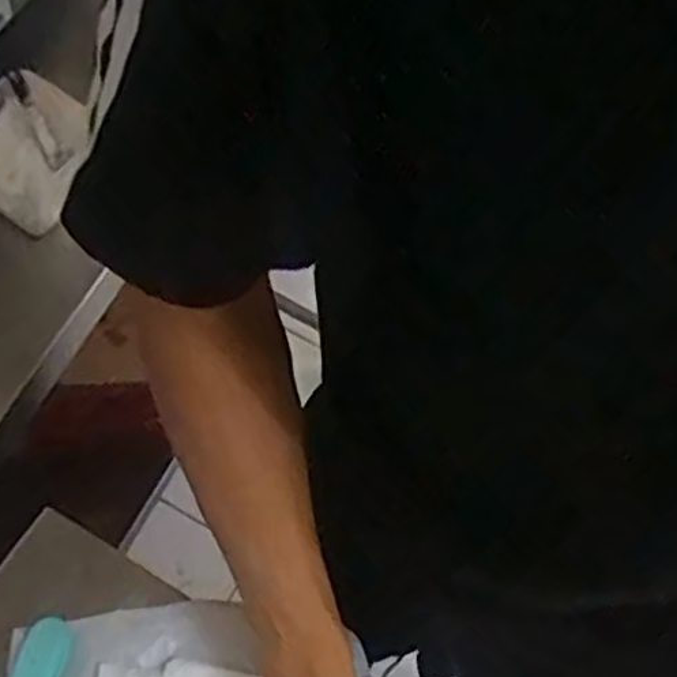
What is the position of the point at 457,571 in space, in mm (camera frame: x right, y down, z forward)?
(76, 149, 551)

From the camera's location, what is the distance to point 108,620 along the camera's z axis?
1.786 ft

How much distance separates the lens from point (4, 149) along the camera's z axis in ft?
2.237

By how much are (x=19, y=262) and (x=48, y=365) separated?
27.0 cm

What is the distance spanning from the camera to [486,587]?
55.2 cm

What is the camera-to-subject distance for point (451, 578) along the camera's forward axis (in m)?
0.551

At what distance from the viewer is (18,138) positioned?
69.0 centimetres

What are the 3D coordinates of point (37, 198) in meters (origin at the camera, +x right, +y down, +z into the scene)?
(-0.236, -0.109, 0.685)

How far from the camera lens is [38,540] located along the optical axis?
58.2 centimetres

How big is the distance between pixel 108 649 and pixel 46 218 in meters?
0.349

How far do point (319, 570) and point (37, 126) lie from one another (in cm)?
43.3

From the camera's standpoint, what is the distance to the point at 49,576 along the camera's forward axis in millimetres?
589

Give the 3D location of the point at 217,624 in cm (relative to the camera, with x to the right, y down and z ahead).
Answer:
(-8.0, 19.0, 55.5)

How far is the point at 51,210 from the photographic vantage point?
2.286ft

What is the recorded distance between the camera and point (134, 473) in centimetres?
125.0
